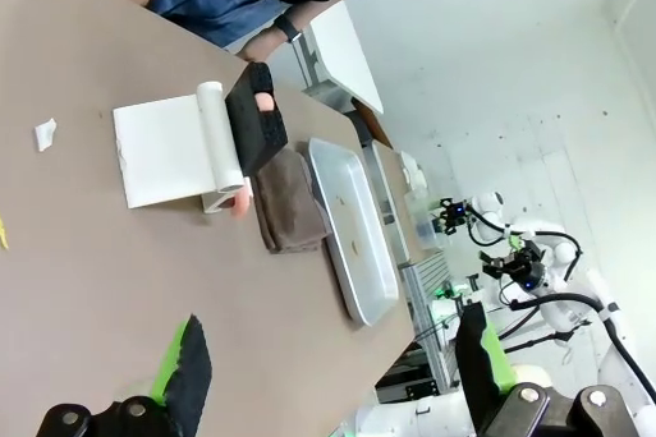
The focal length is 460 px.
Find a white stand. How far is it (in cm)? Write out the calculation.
Position in the image: (174, 142)
Edge pixels: (120, 168), (233, 141)
Size in pixels = √((233 - 120)² + (168 - 141)²) = 116 px
Actual size ≈ 11.3 cm
Distance = focal length · actual size / size in pixels = 460 · 11.3 / 116 = 44.8 cm
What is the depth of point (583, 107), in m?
3.233
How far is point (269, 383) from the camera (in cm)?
50.9
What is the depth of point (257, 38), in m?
0.925
